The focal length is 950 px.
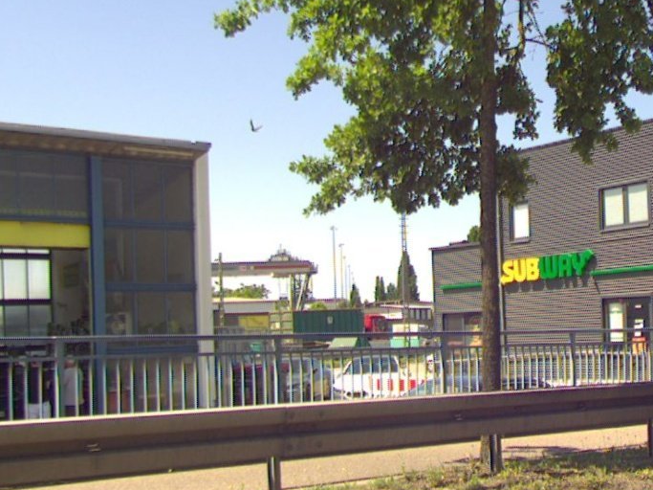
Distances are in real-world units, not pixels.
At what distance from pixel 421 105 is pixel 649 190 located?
59.5 ft

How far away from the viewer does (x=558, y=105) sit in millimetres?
9069

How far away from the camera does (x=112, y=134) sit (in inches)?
806

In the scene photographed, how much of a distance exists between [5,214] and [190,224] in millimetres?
3981

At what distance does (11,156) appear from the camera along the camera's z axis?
20211 mm

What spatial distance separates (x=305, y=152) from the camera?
29.8ft

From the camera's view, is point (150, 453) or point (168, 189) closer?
point (150, 453)

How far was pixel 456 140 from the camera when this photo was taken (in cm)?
897

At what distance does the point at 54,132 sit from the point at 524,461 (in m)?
14.2

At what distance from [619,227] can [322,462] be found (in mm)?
19404

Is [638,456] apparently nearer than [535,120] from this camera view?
Yes

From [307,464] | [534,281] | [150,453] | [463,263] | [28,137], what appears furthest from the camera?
[463,263]

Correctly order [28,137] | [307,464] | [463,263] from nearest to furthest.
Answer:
[307,464], [28,137], [463,263]

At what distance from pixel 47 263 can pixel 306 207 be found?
23.7m

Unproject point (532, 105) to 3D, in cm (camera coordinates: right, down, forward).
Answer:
(199, -129, 908)

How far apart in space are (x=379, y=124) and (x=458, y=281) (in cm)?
2423

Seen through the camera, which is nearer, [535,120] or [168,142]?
[535,120]

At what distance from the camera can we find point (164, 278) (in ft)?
71.4

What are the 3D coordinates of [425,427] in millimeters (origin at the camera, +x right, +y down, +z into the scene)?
(695, 1212, 6471)

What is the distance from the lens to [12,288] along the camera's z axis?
30.4 m

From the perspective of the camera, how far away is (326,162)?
9127 millimetres

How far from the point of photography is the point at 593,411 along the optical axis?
7428 mm

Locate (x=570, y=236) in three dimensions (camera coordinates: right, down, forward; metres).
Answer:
(7.34, -0.24, 27.90)
